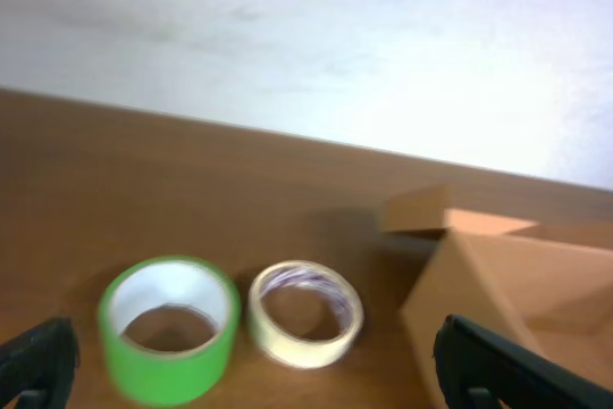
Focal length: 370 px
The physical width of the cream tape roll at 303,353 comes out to 87 mm.
